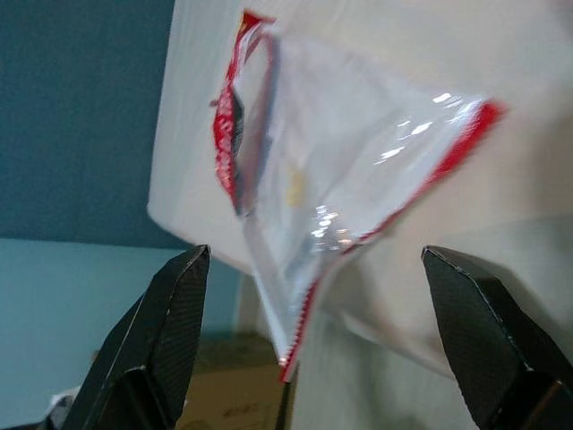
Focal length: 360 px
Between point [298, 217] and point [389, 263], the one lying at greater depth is point [298, 217].
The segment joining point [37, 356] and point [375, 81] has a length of 1011 mm.
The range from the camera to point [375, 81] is 117 mm.
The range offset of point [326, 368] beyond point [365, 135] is 742 mm.
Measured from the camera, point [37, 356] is 832 mm away.
